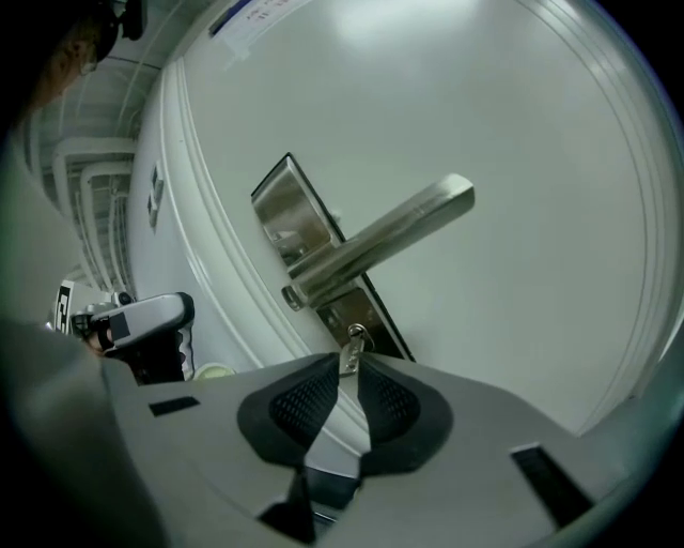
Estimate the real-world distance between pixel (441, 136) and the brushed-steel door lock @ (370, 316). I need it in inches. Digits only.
6.7
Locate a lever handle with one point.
(375, 241)
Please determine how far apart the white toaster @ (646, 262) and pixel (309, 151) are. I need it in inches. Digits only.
White toaster not visible.
